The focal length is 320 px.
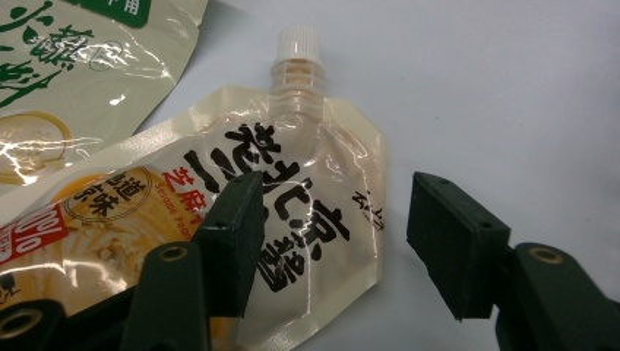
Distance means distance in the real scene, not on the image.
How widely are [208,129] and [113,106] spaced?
41 mm

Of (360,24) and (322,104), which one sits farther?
(360,24)

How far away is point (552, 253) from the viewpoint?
65 mm

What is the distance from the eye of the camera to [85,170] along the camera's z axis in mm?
116

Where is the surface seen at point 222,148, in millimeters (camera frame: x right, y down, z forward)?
(-33, -11, 121)

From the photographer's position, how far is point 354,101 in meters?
0.141

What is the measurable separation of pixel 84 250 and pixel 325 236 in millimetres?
75

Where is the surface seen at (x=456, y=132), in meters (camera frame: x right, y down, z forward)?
(0.065, -0.019, 0.138)

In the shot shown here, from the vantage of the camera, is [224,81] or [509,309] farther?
[224,81]

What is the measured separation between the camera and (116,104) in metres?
0.130

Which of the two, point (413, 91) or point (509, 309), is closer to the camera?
point (509, 309)

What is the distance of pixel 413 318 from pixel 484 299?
0.134ft

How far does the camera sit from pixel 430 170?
0.423ft

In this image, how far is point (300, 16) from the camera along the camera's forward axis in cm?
16.1

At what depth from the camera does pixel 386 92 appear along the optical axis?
0.472 feet

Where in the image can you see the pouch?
[293,182]

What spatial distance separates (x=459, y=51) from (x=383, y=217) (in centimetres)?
9.9

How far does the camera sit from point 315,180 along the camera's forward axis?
0.120 m
